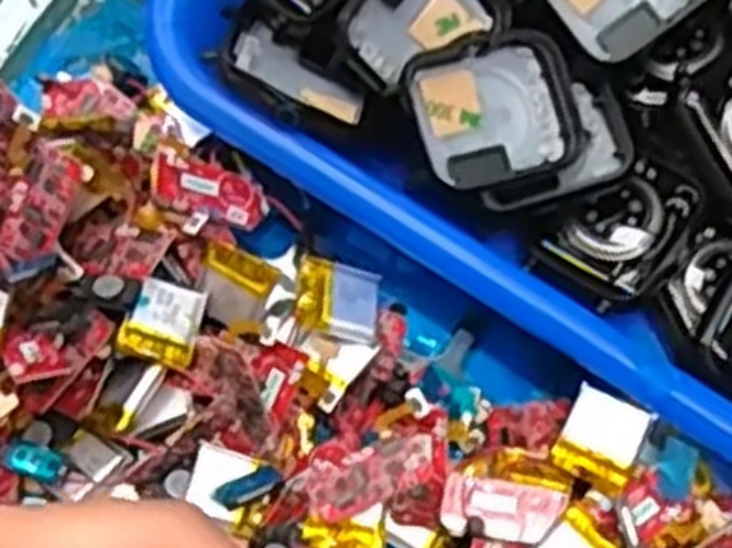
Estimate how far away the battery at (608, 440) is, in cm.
28.7
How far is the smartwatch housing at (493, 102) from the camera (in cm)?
30.0
